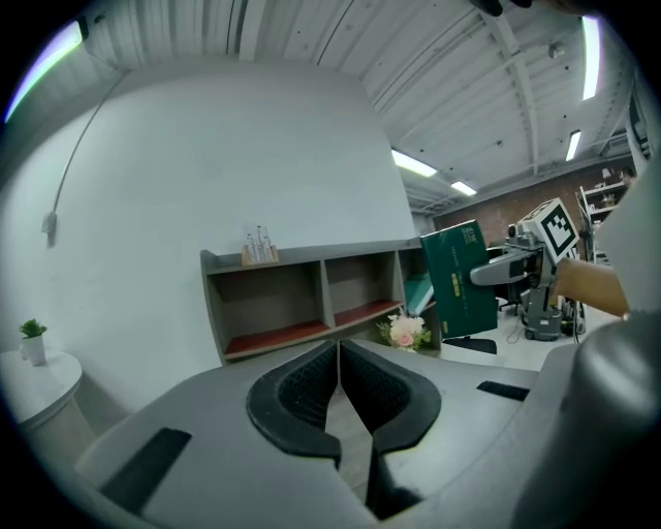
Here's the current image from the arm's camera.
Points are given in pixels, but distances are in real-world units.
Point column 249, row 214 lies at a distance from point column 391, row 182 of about 79 cm.
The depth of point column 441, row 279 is 19 cm.
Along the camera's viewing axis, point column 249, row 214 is 50 cm out.
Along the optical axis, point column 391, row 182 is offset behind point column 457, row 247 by 65 cm.
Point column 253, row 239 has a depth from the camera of 44 cm.
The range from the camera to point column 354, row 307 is 64 cm.
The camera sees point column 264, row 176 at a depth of 53 cm.
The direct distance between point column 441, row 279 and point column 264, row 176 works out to 65 cm.
